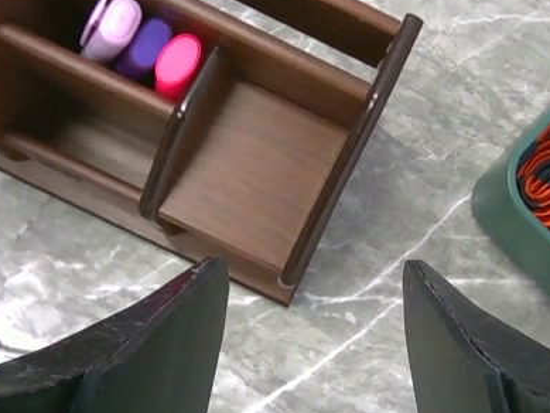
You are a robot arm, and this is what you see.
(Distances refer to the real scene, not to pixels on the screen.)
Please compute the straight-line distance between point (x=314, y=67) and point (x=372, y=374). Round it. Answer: 8in
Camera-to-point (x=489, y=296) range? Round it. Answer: 14in
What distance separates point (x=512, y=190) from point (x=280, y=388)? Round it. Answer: 7in
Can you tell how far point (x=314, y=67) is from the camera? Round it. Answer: 10in
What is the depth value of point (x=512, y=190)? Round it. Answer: 11in
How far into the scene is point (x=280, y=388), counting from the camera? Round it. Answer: 14in
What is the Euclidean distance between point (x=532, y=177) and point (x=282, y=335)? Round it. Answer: 7in
